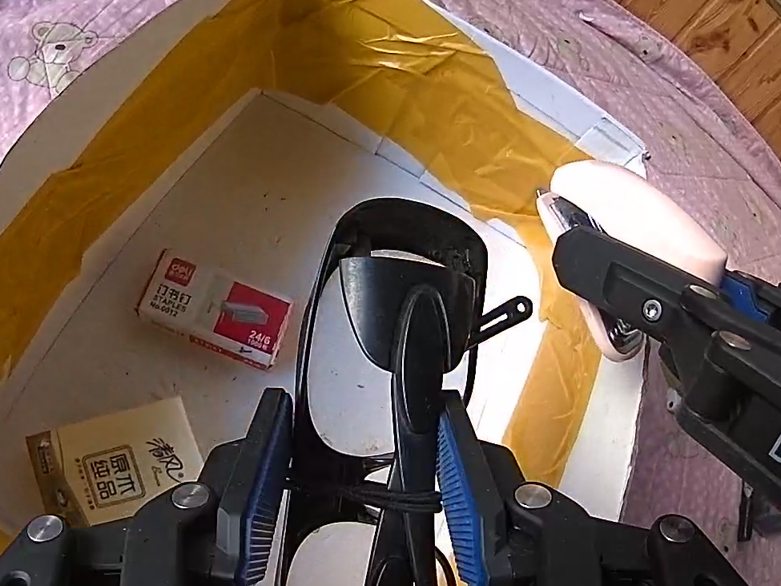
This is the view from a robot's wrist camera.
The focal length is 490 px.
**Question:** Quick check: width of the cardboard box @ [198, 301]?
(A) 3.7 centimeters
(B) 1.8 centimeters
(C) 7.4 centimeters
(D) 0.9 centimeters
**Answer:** (A)

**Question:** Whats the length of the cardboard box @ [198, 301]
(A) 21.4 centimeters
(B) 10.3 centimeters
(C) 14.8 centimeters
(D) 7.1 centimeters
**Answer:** (D)

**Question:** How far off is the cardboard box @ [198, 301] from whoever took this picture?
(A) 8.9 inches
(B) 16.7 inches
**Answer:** (A)

